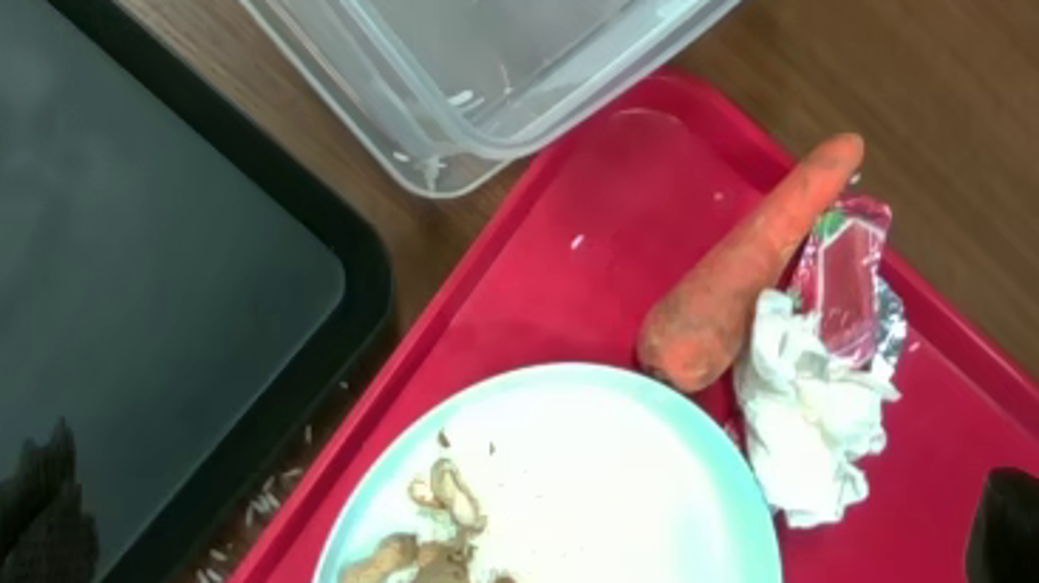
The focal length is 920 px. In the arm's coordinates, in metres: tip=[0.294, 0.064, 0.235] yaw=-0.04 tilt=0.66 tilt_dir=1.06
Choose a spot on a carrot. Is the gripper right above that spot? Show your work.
Carrot: at (751, 261)
Where the gripper would land: (295, 367)
Offset right in the picture ≈ 0.169 m
Offset up in the picture ≈ 0.040 m
Picture right, in the arm's axes = (cos(yaw), sin(yaw)) = (cos(-0.04), sin(-0.04)) = (0.999, -0.040)
Picture up, in the arm's axes = (-sin(yaw), cos(yaw)) = (0.040, 0.999)
Move = offset right × picture right + offset up × picture up = 0.169 × (0.999, -0.040) + 0.040 × (0.040, 0.999) = (0.170, 0.033) m
New position = tip + move = (0.294, 0.064) + (0.170, 0.033) = (0.464, 0.097) m
Length of the move = √(0.170² + 0.033²) = 0.173 m
Lined up (within 0.02 m)? 0.173 ≥ 0.02, so no
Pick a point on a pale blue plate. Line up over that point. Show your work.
Pale blue plate: at (615, 502)
Where the gripper would land: (295, 367)
Offset right in the picture ≈ 0.122 m
Offset up in the picture ≈ -0.053 m
Picture right, in the arm's axes = (cos(yaw), sin(yaw)) = (cos(-0.04), sin(-0.04)) = (0.999, -0.040)
Picture up, in the arm's axes = (-sin(yaw), cos(yaw)) = (0.040, 0.999)
Move = offset right × picture right + offset up × picture up = 0.122 × (0.999, -0.040) + (-0.053) × (0.040, 0.999) = (0.120, -0.058) m
New position = tip + move = (0.294, 0.064) + (0.120, -0.058) = (0.414, 0.006) m
Length of the move = √(0.120² + (-0.058)²) = 0.133 m
Lined up before moving (within 0.02 m)? 0.133 ≥ 0.02, so no
